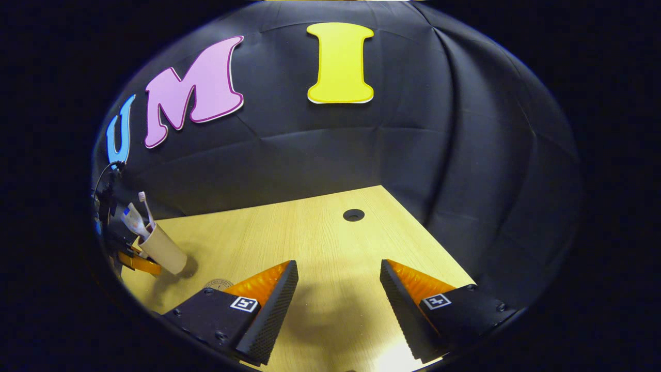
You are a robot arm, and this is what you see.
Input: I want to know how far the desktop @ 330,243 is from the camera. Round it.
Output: 32 cm.
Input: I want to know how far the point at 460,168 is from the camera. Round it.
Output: 38 cm.
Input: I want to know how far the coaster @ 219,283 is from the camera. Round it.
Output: 21 cm.
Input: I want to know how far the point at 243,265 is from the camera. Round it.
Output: 26 cm.
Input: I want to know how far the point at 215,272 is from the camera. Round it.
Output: 24 cm.
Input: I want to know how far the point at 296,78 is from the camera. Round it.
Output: 30 cm.
